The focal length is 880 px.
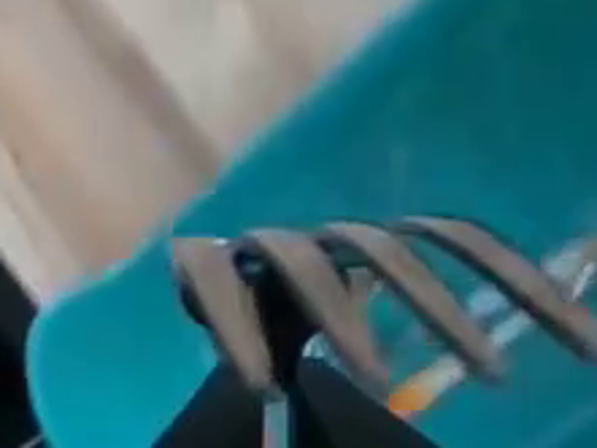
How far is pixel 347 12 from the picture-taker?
0.273 m

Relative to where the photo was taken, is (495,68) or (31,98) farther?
(31,98)

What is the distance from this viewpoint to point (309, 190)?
0.915ft

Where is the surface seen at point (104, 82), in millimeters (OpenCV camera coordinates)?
(-67, -49, 298)

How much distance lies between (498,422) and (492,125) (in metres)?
0.092

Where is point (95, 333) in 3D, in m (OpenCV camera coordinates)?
(-0.058, 0.031, 0.246)

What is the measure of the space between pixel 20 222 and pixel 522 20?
0.184m

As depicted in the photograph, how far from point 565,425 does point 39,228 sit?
0.623 ft

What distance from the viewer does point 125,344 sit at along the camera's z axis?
0.253m

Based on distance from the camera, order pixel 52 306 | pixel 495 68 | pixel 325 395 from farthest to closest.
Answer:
pixel 495 68, pixel 52 306, pixel 325 395

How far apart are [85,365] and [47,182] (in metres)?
0.093

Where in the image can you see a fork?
(390, 290)

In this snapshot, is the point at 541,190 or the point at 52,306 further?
the point at 541,190

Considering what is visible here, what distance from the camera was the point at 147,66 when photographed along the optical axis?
29.3 centimetres

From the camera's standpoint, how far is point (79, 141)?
11.97 inches

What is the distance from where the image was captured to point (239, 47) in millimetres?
283

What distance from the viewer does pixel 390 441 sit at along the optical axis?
3.21 inches

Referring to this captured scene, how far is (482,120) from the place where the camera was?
26.7 cm
